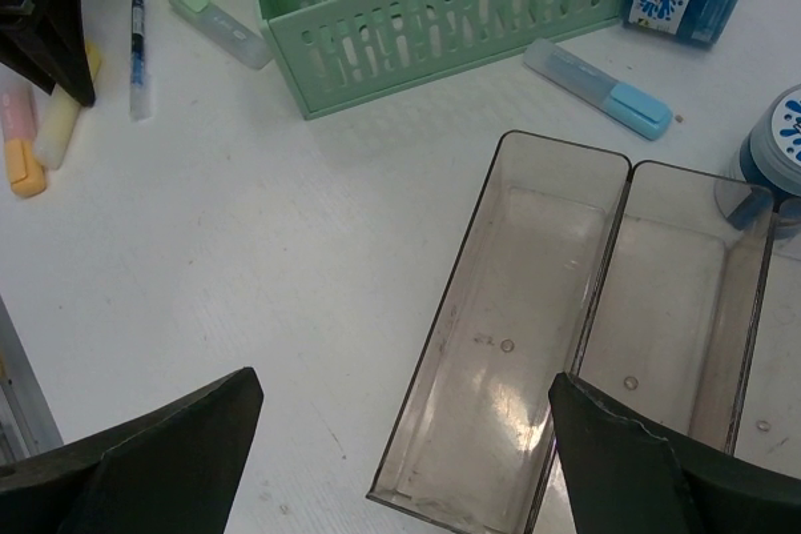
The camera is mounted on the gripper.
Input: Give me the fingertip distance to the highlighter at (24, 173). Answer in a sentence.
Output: Right now, the highlighter at (24, 173) is 42.0 cm from the gripper tips.
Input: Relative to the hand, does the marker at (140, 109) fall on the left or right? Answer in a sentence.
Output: The side of the gripper that the marker at (140, 109) is on is the left.
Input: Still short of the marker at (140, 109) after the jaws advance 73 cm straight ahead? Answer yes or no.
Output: no
